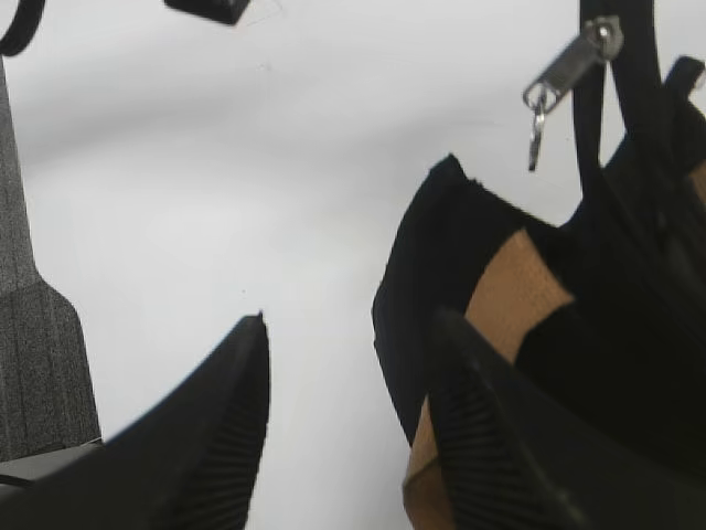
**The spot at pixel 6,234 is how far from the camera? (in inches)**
53.2

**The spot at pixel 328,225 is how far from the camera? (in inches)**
16.0

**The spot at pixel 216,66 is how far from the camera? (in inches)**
19.2

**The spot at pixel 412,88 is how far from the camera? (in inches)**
17.6

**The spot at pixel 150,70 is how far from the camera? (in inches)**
19.6

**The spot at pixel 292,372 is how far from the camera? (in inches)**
14.3

